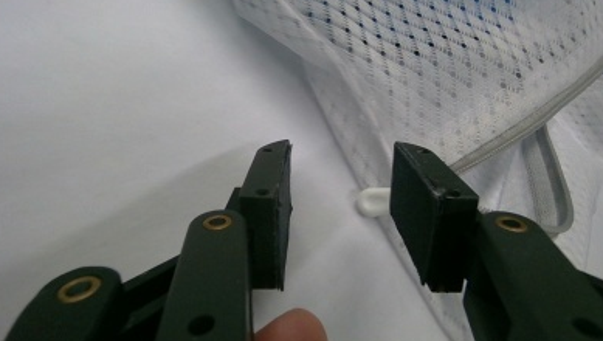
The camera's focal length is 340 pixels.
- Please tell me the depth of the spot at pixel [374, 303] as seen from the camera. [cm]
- ~10.9 cm
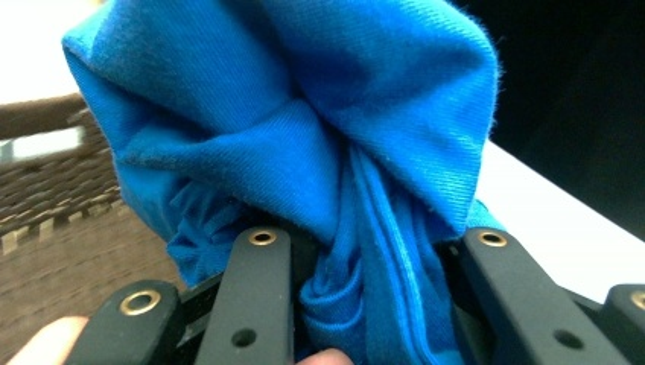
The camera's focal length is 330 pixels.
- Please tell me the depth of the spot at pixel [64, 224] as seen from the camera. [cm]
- ~31.1 cm
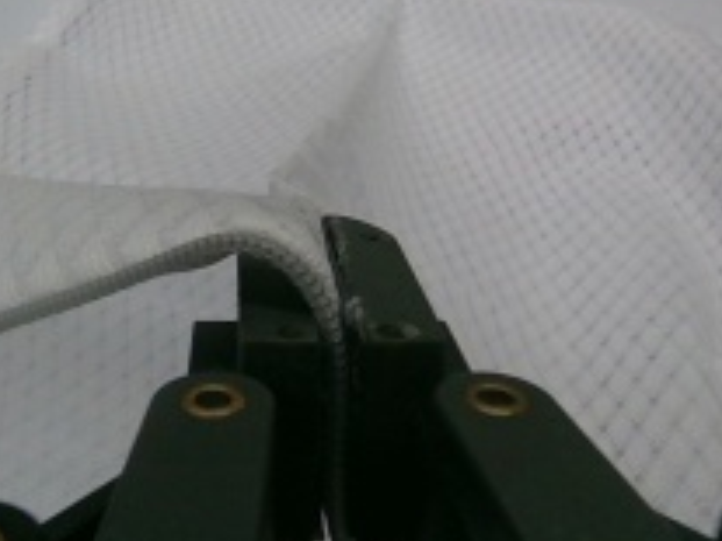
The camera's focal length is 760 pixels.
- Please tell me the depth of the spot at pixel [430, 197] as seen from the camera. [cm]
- ~23.6 cm
